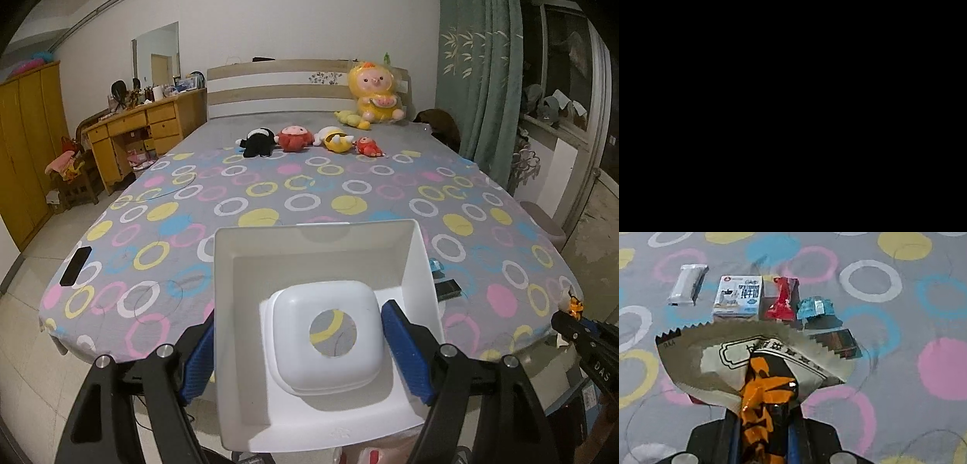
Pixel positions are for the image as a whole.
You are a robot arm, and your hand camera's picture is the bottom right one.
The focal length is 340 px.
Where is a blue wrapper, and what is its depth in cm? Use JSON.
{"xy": [815, 309], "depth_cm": 45.9}
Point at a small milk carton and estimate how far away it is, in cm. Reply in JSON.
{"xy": [738, 295], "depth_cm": 47.7}
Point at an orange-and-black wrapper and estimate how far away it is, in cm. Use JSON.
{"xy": [767, 403], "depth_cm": 10.5}
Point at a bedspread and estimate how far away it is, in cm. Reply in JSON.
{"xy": [874, 293], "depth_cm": 51.1}
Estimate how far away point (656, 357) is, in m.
0.461
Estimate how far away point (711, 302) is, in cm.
53.5
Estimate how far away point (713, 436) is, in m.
0.087
